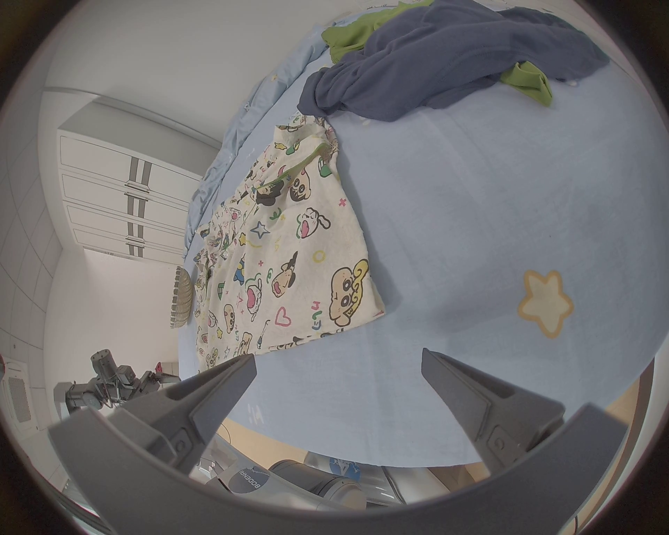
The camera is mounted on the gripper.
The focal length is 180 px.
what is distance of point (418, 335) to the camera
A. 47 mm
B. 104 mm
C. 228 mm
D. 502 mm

B. 104 mm

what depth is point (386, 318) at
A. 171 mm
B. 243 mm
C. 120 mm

C. 120 mm

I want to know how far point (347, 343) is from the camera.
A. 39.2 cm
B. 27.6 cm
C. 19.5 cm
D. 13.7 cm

D. 13.7 cm

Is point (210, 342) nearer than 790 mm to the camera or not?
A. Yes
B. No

A. Yes

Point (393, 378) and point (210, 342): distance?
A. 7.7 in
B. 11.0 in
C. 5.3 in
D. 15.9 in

D. 15.9 in

